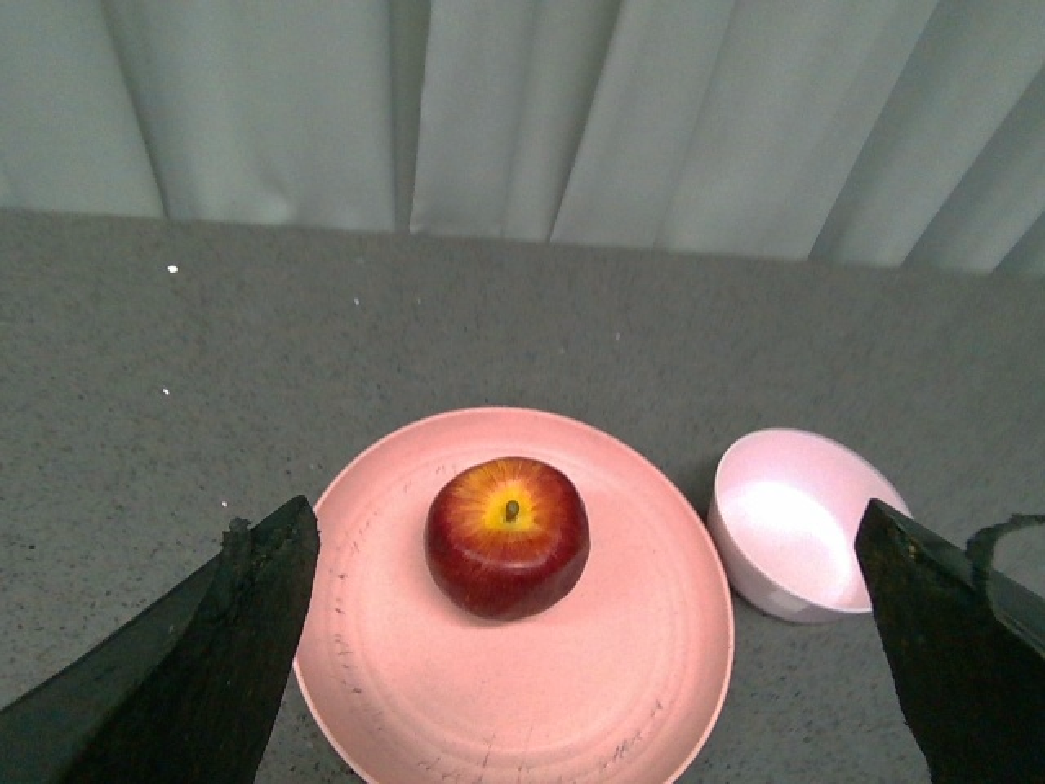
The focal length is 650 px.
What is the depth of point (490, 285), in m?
0.538
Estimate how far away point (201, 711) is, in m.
0.070
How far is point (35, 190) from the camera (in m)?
0.502
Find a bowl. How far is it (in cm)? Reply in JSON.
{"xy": [792, 489], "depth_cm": 42.2}
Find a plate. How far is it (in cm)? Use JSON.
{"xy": [600, 686], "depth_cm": 32.2}
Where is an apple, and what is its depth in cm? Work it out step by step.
Position in the image: (506, 526)
Edge pixels: (427, 565), (585, 512)
Size in pixels = √((585 - 427)² + (565 - 512)²) = 167 px
Real size ≈ 7.8 cm
Distance = focal length × real size / size in pixels = 650 × 7.8 / 167 = 30.4 cm
